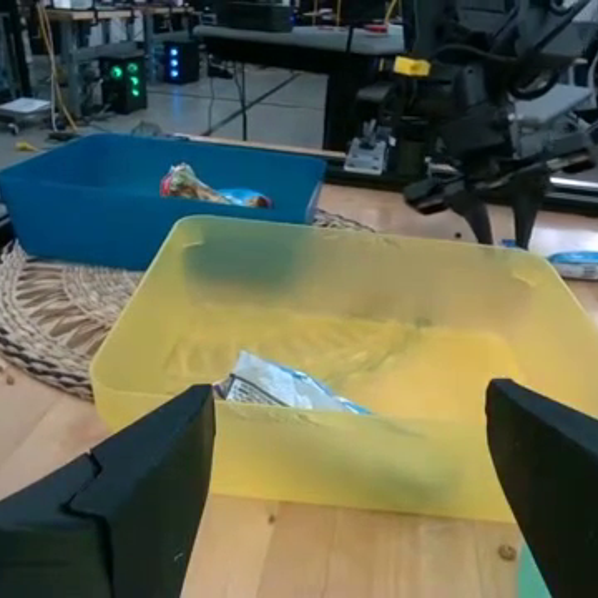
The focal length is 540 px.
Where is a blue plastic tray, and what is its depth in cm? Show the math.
Position in the image: (95, 216)
Edge pixels: (1, 193), (312, 216)
Size in pixels = sqrt((312 - 1)**2 + (216 - 193)**2) = 312 px
Physical size ~ 25.1 cm
Depth = focal length * physical size / size in pixels = 540 * 25.1 / 312 = 43.4 cm
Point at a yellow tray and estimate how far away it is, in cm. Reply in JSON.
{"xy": [404, 316], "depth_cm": 41.5}
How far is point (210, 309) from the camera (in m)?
0.410
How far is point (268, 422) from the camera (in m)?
0.235
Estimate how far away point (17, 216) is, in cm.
44.1
